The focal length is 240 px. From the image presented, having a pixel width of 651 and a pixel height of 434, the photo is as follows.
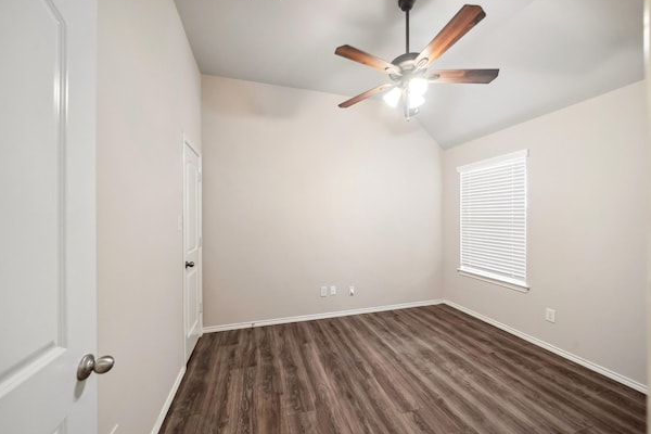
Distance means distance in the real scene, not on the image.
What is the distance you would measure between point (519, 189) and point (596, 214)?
68cm

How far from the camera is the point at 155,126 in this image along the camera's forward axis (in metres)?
1.49

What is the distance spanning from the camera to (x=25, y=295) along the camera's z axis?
1.52ft

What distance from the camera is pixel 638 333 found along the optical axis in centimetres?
183

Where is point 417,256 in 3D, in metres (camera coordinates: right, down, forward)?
(1.35, 0.58, 3.57)

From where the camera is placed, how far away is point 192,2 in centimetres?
182

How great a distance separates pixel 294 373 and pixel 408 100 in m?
2.38

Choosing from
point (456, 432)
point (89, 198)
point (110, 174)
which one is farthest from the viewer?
point (456, 432)

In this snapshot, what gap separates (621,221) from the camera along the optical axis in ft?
6.32

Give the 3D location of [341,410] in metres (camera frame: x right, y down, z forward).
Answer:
(0.10, 1.32, 1.65)

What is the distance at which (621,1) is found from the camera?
1.52m

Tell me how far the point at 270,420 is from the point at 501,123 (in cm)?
356

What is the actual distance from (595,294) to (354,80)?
3.12m

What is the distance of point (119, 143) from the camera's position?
108 centimetres

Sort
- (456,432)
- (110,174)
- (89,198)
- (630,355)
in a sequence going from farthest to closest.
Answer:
(630,355), (456,432), (110,174), (89,198)

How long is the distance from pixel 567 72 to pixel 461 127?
1154 millimetres

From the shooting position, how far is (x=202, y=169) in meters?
2.71

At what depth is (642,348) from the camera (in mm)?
1815

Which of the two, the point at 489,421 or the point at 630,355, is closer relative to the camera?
the point at 489,421

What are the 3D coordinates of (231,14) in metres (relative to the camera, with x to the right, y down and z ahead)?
(-0.76, -1.64, 1.93)

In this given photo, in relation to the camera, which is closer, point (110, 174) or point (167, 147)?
point (110, 174)

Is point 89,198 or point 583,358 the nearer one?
point 89,198

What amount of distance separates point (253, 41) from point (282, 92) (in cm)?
76
